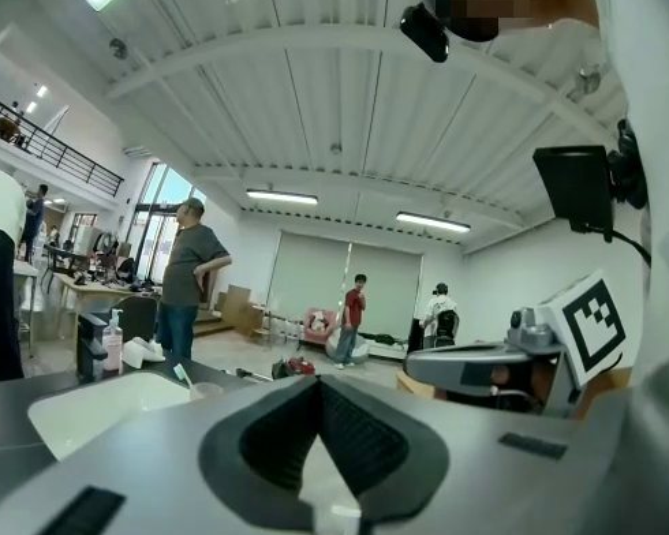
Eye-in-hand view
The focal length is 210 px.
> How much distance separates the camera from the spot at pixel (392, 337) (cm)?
Around 424 cm
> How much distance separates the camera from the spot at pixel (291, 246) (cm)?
Around 453 cm
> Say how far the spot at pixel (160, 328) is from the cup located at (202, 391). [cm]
Around 145 cm
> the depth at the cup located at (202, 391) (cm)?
Around 36 cm
